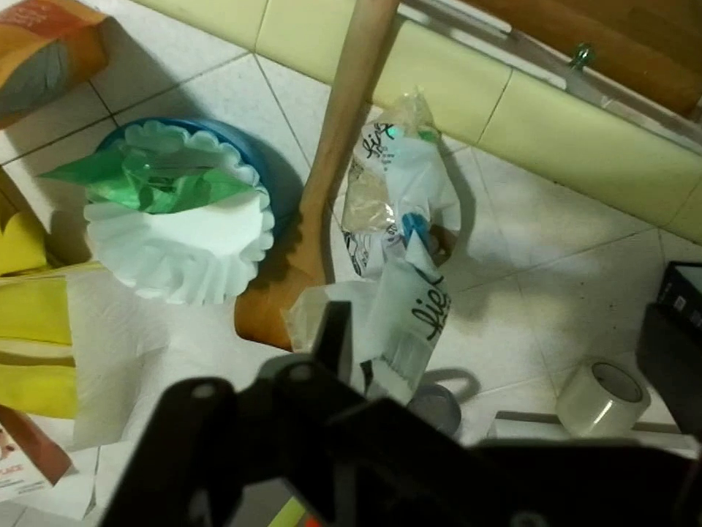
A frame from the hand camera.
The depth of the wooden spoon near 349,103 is 33.2 cm.
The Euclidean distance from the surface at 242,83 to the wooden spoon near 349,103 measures 7.4 cm.
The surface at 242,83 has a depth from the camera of 35.4 cm.
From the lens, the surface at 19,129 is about 38.4 cm away.
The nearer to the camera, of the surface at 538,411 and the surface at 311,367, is the surface at 311,367.
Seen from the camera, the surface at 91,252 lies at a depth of 43.2 cm.
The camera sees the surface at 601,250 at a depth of 39.3 cm.
